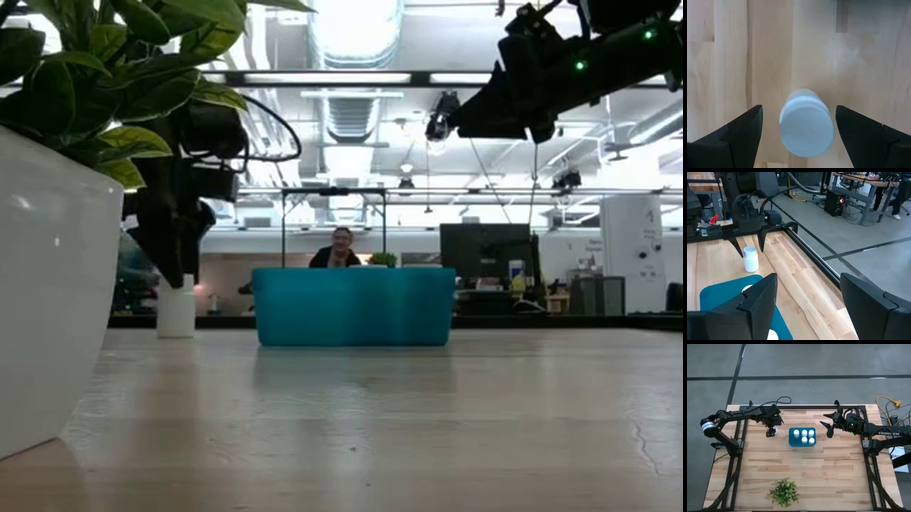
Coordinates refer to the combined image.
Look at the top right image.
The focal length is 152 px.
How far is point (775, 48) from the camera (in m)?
0.16
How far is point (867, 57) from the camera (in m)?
0.15
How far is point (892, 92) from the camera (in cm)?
15.6
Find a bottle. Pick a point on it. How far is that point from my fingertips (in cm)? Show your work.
Where the fingertips would meet: pixel (800, 112), depth ≈ 11.0 cm
Bottle: pixel (807, 123), depth ≈ 9.6 cm
Forward = object depth - fingertip depth = 9.6 - 11.0 = -1.4 cm
Right of the fingertips ≈ 0.3 cm
Down from the fingertips ≈ 0.5 cm
Total distance = √(forward² + right² + down²) = √((-1.4)² + 0.3² + 0.5²) = 1.5 cm
